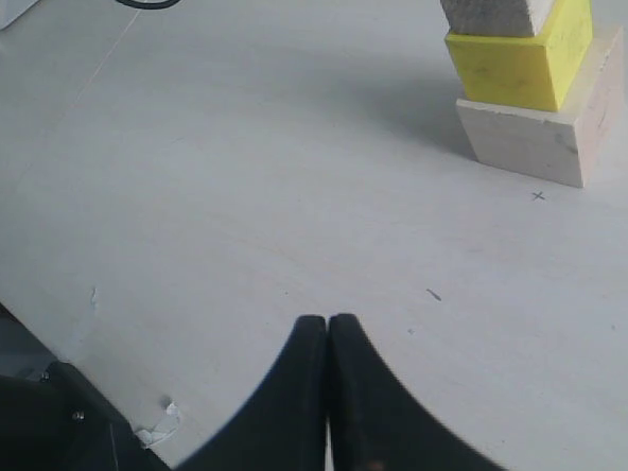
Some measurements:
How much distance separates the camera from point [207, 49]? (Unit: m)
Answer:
0.687 metres
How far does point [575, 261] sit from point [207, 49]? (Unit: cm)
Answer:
53.0 centimetres
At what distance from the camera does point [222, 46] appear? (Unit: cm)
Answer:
67.3 centimetres
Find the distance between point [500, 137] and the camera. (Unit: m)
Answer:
0.369 metres
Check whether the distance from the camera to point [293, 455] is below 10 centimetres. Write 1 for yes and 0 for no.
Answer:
1
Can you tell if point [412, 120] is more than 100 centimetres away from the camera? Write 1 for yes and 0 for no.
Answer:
0
